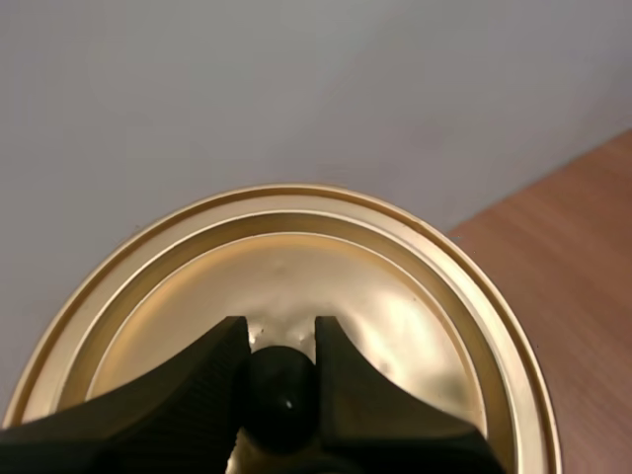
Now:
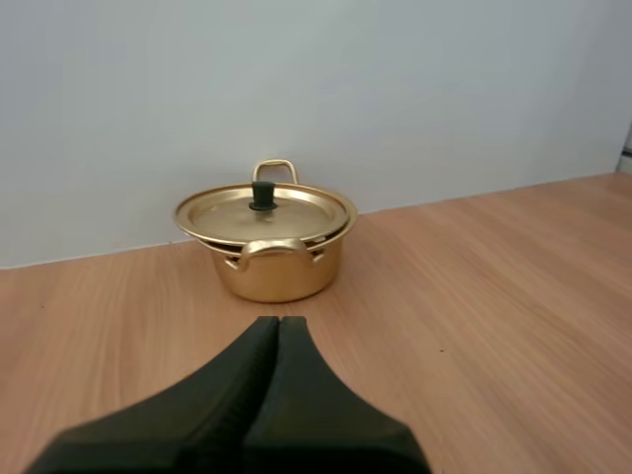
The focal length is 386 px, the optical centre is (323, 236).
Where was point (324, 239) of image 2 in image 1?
out of view
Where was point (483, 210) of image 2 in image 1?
[529, 230]
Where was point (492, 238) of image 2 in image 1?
[558, 293]
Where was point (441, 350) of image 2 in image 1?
out of view
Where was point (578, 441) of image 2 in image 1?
out of view
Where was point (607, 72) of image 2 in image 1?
out of view
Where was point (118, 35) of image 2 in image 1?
out of view
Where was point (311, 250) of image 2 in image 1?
out of view
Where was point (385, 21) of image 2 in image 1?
[432, 29]
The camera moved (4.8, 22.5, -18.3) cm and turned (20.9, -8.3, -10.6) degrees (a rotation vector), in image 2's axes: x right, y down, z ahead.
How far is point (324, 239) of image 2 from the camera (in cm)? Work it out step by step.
Same point in image 1: out of view, so can't triangulate
Depth by eye ≈ 33.1 cm
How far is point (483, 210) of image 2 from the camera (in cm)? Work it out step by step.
Same point in image 1: (529, 230)
Lens distortion: small
Corrected for the turn = (529, 230) rotated by (-20.9, 8.3, 10.6) degrees = (613, 436)
Shift in y = 436 - 210 = 226 px
Pixels from centre = 436 - 236 = 200 px
Depth = (focal length · move down - pixels from centre · move ahead) / shift = (386 · 22.5 - 200 · (-18.3)) / 226 = (8685 - (-3660)) / 226 = 12345 / 226 = 54.6 cm
